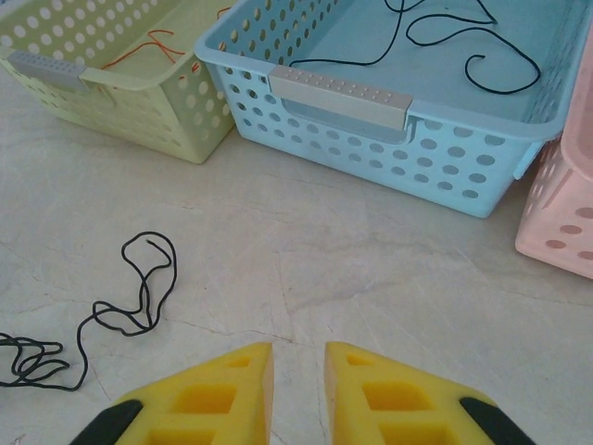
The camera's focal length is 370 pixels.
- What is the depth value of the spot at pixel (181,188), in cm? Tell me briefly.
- Maybe 27.9 centimetres.
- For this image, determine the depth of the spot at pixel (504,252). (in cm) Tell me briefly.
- Depth: 21.3 centimetres.
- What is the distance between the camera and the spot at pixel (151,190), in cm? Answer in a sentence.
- It's 28.3 centimetres away.
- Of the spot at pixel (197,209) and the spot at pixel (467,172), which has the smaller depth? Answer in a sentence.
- Pretty sure it's the spot at pixel (467,172).
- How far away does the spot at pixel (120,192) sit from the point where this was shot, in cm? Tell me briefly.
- 28.7 centimetres, roughly.
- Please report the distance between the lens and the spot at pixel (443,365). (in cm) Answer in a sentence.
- I'd estimate 18.5 centimetres.
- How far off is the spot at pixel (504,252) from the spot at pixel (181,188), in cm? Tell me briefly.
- About 22.5 centimetres.
